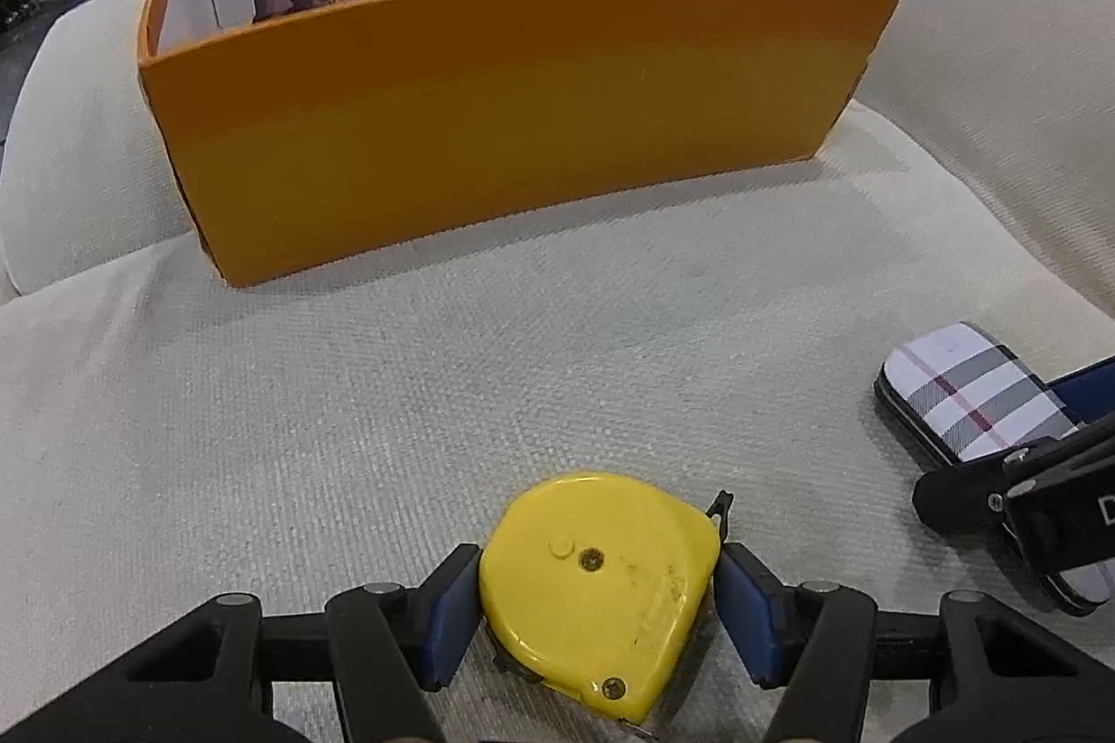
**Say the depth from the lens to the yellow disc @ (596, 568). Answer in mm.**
Approx. 129 mm

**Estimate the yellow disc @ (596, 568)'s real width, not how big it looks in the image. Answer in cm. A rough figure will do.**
Approx. 4 cm

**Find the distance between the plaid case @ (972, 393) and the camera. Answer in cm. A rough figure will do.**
Approx. 18 cm

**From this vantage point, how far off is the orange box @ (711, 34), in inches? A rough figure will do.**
Approx. 9 in

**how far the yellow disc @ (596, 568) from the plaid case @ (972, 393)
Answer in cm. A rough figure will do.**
Approx. 13 cm

